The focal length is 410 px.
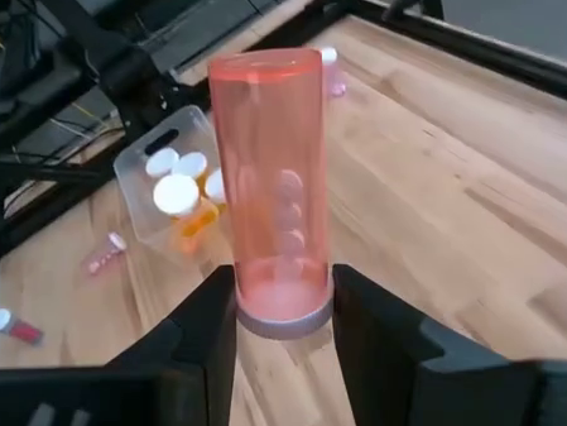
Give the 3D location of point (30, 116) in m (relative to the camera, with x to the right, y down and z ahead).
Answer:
(-0.582, -0.221, 0.891)

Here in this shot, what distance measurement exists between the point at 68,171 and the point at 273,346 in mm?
470

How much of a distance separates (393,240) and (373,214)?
0.040 metres

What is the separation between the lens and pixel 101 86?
581 millimetres

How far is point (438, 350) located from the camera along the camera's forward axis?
64mm

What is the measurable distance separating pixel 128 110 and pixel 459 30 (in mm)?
486

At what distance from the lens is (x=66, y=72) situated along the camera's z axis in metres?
0.929

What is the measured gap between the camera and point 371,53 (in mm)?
603

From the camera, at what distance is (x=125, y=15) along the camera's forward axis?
2.892 feet

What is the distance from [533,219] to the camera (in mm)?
367

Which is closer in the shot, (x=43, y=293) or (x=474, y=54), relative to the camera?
(x=474, y=54)

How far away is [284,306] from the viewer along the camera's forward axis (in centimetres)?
10.4

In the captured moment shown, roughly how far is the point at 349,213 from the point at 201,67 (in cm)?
50.2

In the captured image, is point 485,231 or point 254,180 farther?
point 485,231

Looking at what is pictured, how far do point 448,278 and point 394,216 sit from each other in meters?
0.084

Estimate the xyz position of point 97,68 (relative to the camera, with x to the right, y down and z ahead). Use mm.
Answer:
(-269, -209, 569)

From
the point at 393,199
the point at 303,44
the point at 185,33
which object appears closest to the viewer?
the point at 393,199

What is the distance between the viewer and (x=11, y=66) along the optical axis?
3.428ft

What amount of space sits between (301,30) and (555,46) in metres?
1.474

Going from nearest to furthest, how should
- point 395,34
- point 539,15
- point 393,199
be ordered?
1. point 393,199
2. point 395,34
3. point 539,15

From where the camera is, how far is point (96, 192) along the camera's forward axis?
2.198 ft

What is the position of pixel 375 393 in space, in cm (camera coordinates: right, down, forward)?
(1.6, 3.3, 7.5)

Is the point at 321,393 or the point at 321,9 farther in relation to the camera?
the point at 321,9
